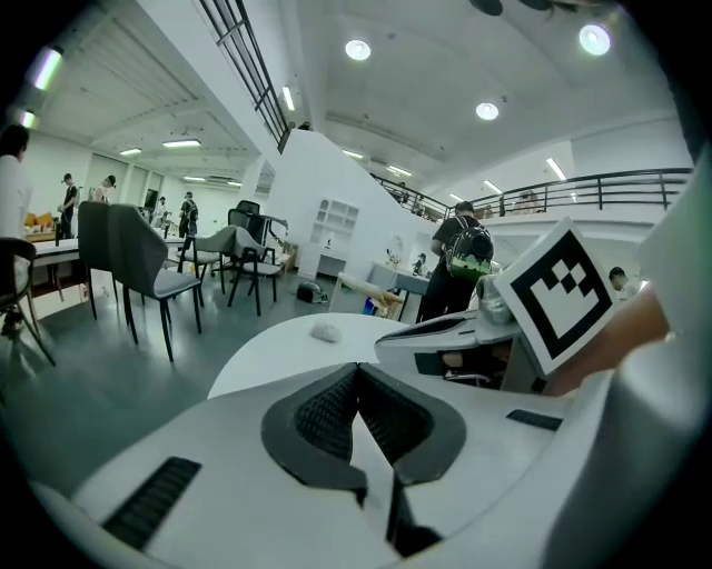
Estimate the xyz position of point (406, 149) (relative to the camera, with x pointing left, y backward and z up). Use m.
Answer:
(-2.162, -5.972, 5.623)

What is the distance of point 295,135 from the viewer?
3.481 m

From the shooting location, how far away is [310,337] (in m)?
0.265

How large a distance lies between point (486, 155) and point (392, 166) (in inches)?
175.18

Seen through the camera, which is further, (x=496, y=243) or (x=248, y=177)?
(x=496, y=243)

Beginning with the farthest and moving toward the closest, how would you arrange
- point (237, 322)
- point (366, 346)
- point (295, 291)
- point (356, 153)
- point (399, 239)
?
point (356, 153) → point (399, 239) → point (295, 291) → point (237, 322) → point (366, 346)

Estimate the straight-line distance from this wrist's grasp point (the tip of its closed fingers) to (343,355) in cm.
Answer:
15.2

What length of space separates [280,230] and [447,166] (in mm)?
7368

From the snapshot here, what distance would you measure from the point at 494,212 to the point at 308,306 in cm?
572.1

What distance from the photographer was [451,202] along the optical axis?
307.08 inches

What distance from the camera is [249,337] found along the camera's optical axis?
3.835ft

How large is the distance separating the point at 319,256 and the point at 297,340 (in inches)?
143.90

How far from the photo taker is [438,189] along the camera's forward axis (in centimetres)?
750.2

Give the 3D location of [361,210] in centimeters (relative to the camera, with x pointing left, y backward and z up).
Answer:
(-12.7, -408.7, 178.3)

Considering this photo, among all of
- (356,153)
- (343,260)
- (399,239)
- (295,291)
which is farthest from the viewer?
(356,153)

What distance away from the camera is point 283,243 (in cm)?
304.7

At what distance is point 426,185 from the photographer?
304.25 inches

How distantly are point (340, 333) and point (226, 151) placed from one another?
525.0 centimetres

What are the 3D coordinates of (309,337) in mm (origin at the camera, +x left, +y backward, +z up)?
(76, -264, -93)

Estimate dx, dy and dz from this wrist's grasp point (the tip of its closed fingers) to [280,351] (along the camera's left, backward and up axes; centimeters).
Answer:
(10.9, -9.7, -4.3)

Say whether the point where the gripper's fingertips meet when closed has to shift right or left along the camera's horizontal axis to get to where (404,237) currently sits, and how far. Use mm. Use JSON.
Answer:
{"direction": "right", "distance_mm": 1320}

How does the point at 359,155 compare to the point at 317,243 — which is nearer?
the point at 317,243

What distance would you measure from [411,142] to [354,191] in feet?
14.304

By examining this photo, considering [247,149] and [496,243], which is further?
[496,243]

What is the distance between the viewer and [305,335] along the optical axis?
26.5cm

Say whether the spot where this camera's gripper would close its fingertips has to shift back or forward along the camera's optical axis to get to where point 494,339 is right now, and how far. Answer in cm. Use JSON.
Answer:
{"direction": "back", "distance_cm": 1.9}

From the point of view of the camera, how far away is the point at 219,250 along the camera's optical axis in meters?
1.334
